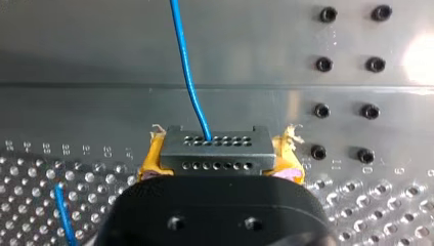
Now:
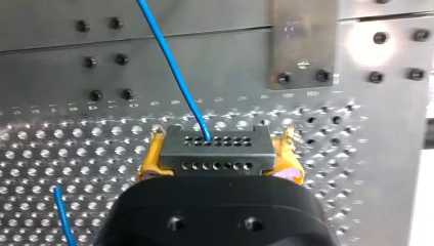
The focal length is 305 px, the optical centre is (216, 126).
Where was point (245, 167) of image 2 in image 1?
moved
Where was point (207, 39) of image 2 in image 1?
out of view
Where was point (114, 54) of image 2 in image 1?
[360, 103]
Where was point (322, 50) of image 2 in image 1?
out of view
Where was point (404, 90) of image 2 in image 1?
out of view
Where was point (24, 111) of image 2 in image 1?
hidden
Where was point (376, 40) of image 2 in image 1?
out of view
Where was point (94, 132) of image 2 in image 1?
hidden
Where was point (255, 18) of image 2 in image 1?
out of view
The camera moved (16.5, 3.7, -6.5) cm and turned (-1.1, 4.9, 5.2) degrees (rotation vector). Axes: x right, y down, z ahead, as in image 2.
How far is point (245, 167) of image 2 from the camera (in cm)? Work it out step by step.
Same point in image 1: it moved, so can't triangulate
Estimated depth ~ 11.9 cm
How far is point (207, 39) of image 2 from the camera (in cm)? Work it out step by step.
Same point in image 1: out of view, so can't triangulate
Estimated depth ~ 25.8 cm
